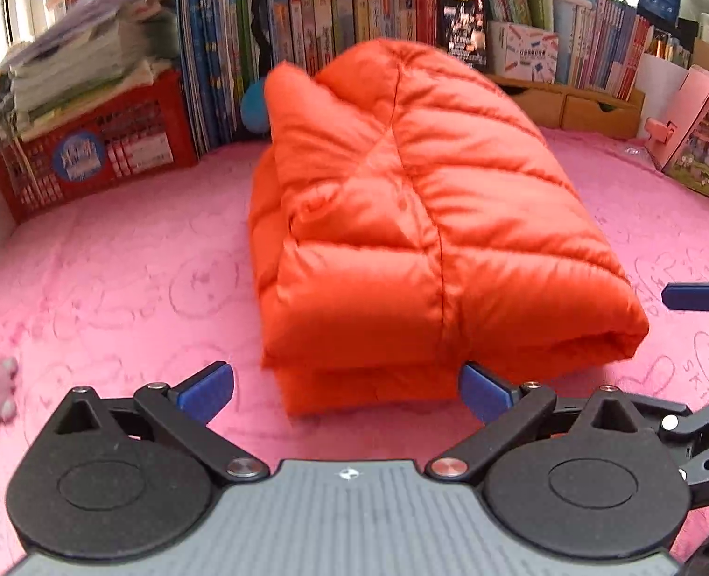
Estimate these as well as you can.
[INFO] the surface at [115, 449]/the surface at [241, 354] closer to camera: the surface at [115, 449]
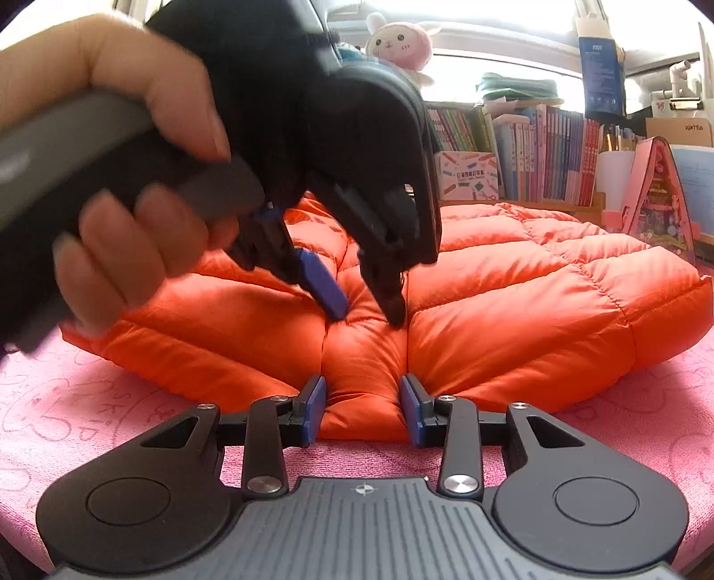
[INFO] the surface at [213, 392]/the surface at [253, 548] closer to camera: the surface at [253, 548]
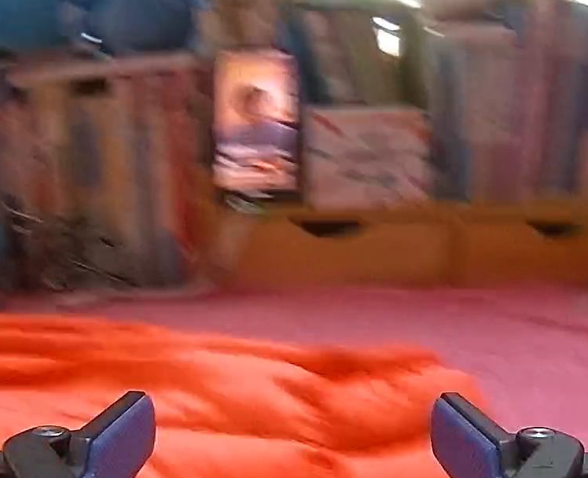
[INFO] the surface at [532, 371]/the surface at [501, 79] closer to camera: the surface at [532, 371]
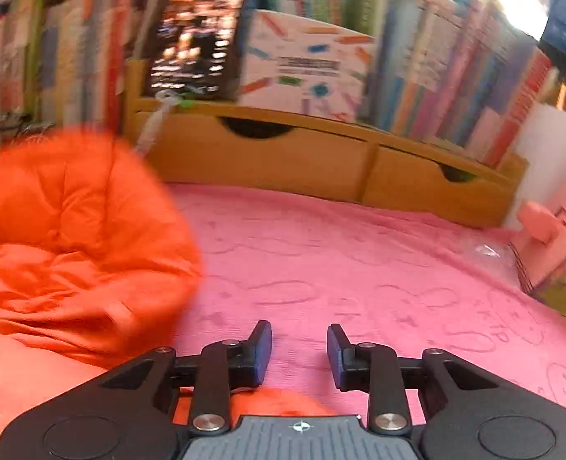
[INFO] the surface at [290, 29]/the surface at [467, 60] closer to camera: the surface at [290, 29]
